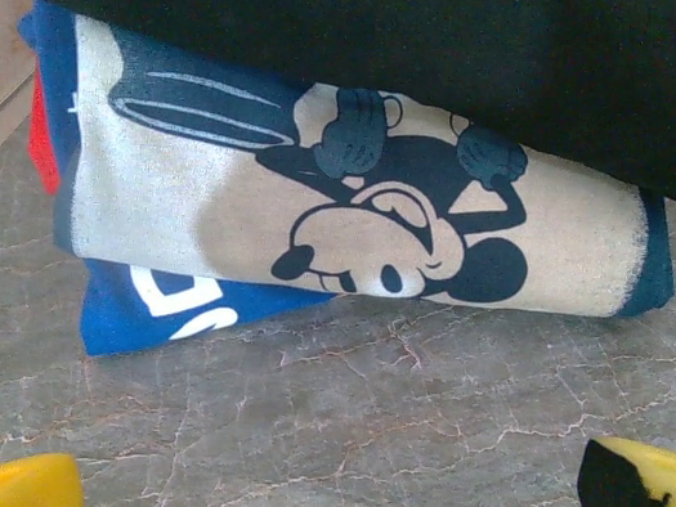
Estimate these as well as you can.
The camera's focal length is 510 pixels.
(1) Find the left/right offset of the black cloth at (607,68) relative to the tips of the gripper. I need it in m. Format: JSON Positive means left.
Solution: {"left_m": -0.071}
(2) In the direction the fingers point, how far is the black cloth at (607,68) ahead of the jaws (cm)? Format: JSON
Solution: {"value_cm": 7.2}
